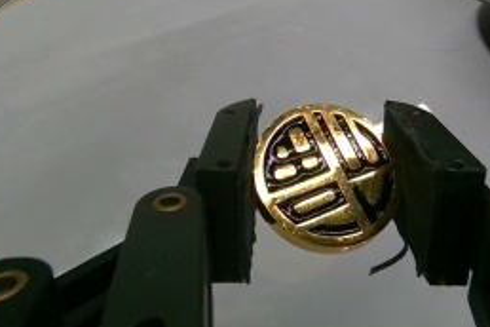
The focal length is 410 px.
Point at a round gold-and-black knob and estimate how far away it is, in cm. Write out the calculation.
Location: (323, 177)
Edges: (324, 105), (324, 251)
Size in the image = 251 − 105 = 146 px
Real size ≈ 3.4 cm
Depth = focal length × real size ÷ size in the image = 410 × 3.4 ÷ 146 = 9.5 cm
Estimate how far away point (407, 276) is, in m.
0.19
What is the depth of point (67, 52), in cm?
22.7
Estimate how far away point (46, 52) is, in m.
0.23
